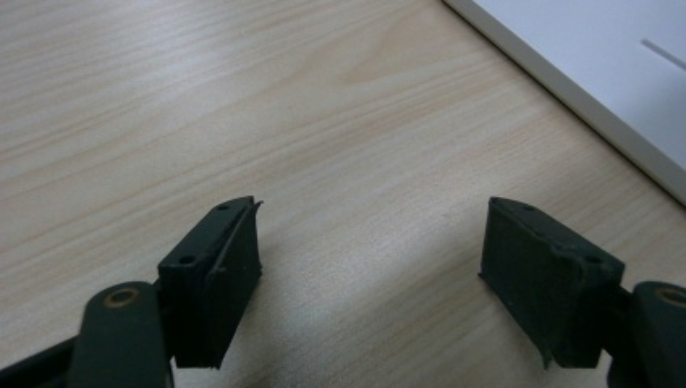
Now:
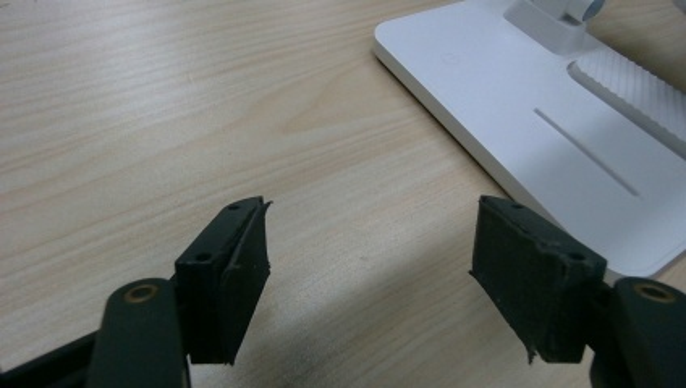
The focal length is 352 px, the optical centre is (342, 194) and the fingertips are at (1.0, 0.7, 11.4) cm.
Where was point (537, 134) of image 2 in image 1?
[649, 70]
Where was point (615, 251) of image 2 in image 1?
out of view
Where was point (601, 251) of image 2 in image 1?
out of view
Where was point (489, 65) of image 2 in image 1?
out of view
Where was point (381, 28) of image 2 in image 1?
out of view
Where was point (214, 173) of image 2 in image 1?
[273, 130]
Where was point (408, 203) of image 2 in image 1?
[490, 154]
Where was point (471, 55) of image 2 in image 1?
out of view
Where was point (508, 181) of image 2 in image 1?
[610, 126]
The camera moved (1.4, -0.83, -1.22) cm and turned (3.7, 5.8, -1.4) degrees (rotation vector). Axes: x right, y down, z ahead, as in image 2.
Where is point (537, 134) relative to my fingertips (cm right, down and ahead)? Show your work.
Same point in image 1: (649, 70)
Lens distortion: small
Corrected for the turn = (649, 70) rotated by (-3.7, -5.8, 1.4) degrees = (589, 110)
Disparity in x = 589 - 537 = 52 px
Pixels from centre = 589 - 342 = 247 px
Depth = (focal length × move right - pixels from centre × move ahead) / disparity = (352 × 1.4 - 247 × (-1.22)) / 52 = (492.8 - (-301.34)) / 52 = 794.14 / 52 = 15.3 cm
Right of the camera = (x - centre x) × depth / focal length = (537 - 342) × 15.3 / 352 = 8.5 cm
Down from the camera = (y - centre y) × depth / focal length = (134 - 194) × 15.3 / 352 = -2.6 cm
Offset = (right, down, depth) - fingertips = (8.5, -2.6, 15.3) - (1.0, 0.7, 11.4) = (7.5, -3.3, 3.9) cm
Between the fingers? no
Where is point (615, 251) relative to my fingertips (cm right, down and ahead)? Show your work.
Same point in image 1: out of view, so can't triangulate
Depth ≈ 12.5 cm
Right of the camera = (x - centre x) × depth / focal length = (615 - 342) × 12.5 / 352 = 9.7 cm
Down from the camera = (y - centre y) × depth / focal length = (251 - 194) × 12.5 / 352 = 2.0 cm
Offset = (right, down, depth) - fingertips = (9.7, 2.0, 12.5) - (1.0, 0.7, 11.4) = (8.7, 1.3, 1.1) cm
Between the fingers? no
